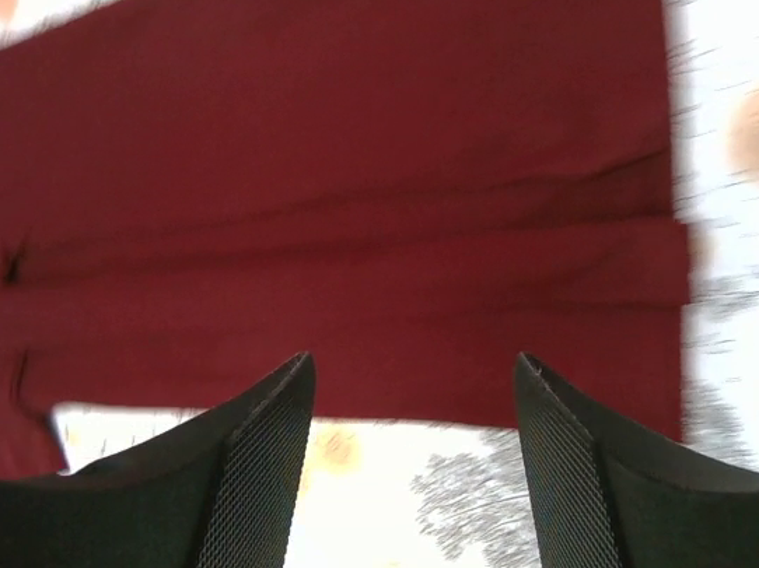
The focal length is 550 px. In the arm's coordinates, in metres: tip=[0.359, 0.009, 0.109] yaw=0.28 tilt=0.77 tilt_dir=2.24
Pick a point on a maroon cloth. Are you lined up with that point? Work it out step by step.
Maroon cloth: at (387, 164)
Where the gripper would land if it went straight down: (492, 303)
Error right in the image ~ -0.047 m
Error up in the image ~ 0.060 m
Image right, in the arm's axes = (cos(yaw), sin(yaw)) = (cos(0.28), sin(0.28)) = (0.961, 0.276)
Image up, in the arm's axes = (-sin(yaw), cos(yaw)) = (-0.276, 0.961)
Move = error right * image right + error up * image up = -0.047 * (0.961, 0.276) + 0.060 * (-0.276, 0.961) = (-0.062, 0.045) m
Goal = tip + move = (0.359, 0.009) + (-0.062, 0.045) = (0.297, 0.054) m
Distance to move = sqrt((-0.062)**2 + 0.045**2) = 0.077 m
Lined up (within 0.02 m)? 0.077 >= 0.02, so no
